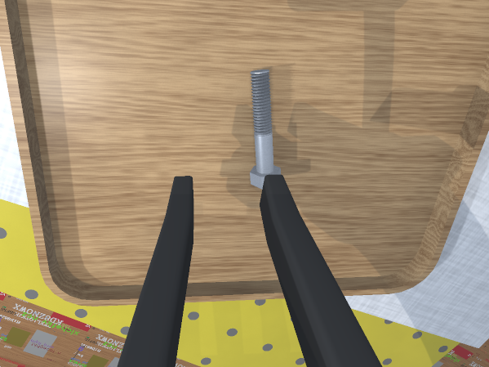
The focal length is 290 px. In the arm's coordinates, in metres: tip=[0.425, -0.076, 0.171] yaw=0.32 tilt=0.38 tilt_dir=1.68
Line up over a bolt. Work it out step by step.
Bolt: at (262, 128)
Going straight down, the gripper lands at: (206, 131)
Gap right in the image ≈ 0.034 m
Gap up in the image ≈ 0.004 m
Image right, in the arm's axes = (cos(yaw), sin(yaw)) = (cos(0.32), sin(0.32)) = (0.949, 0.315)
Image up, in the arm's axes = (-sin(yaw), cos(yaw)) = (-0.315, 0.949)
Move = gap right * image right + gap up * image up = 0.034 * (0.949, 0.315) + 0.004 * (-0.315, 0.949) = (0.031, 0.015) m
Goal = tip + move = (0.425, -0.076) + (0.031, 0.015) = (0.456, -0.061) m
Length of the move = sqrt(0.031^2 + 0.015^2) = 0.034 m
Lined up before moving (within 0.02 m)? 0.034 >= 0.02, so no
